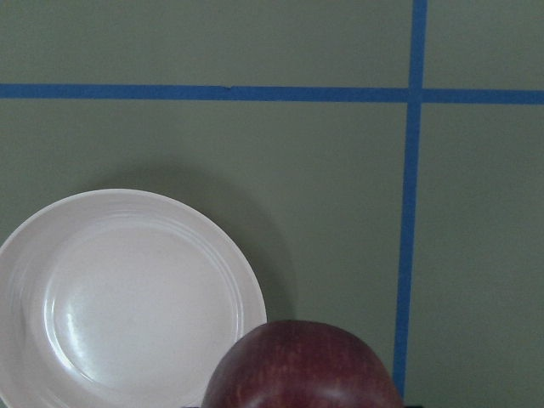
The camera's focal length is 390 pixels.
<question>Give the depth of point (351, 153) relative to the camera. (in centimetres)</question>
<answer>29.0 centimetres from the camera.</answer>
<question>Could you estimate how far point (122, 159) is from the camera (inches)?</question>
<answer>Roughly 11.4 inches.</answer>
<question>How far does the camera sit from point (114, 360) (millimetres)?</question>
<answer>299 millimetres, roughly.</answer>
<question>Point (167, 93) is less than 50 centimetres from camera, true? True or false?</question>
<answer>true</answer>
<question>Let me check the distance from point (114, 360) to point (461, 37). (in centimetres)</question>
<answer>34.9 centimetres</answer>
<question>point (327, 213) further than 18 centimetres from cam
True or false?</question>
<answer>true</answer>
